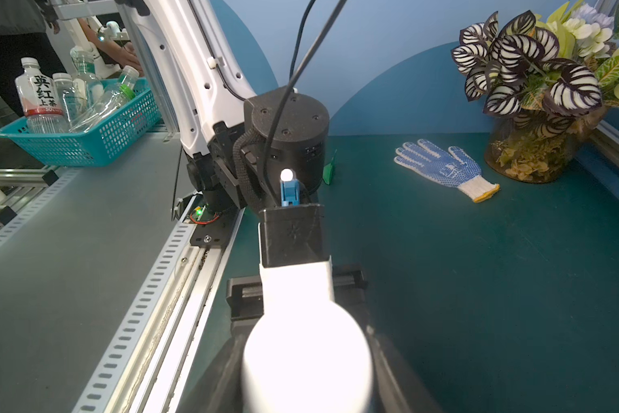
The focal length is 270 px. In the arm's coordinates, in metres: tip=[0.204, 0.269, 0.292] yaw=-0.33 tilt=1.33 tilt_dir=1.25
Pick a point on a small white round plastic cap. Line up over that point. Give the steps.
Small white round plastic cap: pixel (306, 371)
Where the gripper would land: (315, 355)
Error right in the image ≈ -0.002 m
Error up in the image ≈ -0.010 m
Image right, in the arm's axes = (cos(yaw), sin(yaw)) = (cos(-0.33), sin(-0.33)) = (0.946, -0.324)
Image up, in the arm's axes = (-sin(yaw), cos(yaw)) = (0.324, 0.946)
Move = error right × image right + error up × image up = -0.002 × (0.946, -0.324) + (-0.010) × (0.324, 0.946) = (-0.005, -0.009) m
Target = tip + move = (0.204, 0.269) + (-0.005, -0.009) = (0.199, 0.260) m
Distance to move = √((-0.005)² + (-0.009)²) = 0.010 m
Lined up before moving (within 0.02 m)? 0.010 < 0.02, so yes
